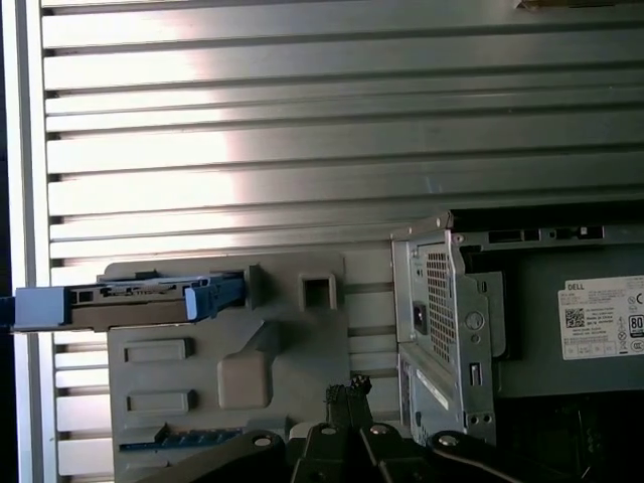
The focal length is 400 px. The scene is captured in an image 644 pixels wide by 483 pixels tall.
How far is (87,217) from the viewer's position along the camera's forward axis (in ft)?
1.21

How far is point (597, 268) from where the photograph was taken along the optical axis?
0.21m

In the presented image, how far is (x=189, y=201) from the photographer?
36.9 centimetres

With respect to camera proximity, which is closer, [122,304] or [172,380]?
[122,304]

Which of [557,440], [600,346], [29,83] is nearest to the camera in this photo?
[600,346]

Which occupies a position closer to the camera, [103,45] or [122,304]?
[122,304]

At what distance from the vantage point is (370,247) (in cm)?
36.9

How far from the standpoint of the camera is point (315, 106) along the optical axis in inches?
14.65

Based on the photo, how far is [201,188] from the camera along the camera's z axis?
0.37m

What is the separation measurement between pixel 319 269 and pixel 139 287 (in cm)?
17.7

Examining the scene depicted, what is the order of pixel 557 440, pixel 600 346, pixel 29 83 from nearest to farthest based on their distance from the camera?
pixel 600 346 < pixel 557 440 < pixel 29 83

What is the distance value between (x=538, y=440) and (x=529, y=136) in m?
0.28

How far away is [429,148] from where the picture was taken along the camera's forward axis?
0.37 meters

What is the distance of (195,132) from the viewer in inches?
14.58

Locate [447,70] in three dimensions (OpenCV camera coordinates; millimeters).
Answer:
(119, -166, 374)

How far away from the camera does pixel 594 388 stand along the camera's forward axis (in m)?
0.21

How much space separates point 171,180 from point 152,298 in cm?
18.7

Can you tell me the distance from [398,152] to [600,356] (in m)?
0.23

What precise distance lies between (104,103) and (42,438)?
1.030ft

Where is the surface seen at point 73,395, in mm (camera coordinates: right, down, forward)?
(-228, 138, 362)

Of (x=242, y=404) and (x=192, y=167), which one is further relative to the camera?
(x=192, y=167)

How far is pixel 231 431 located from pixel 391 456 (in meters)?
0.29

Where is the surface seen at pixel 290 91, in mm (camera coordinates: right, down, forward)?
(-30, -145, 372)
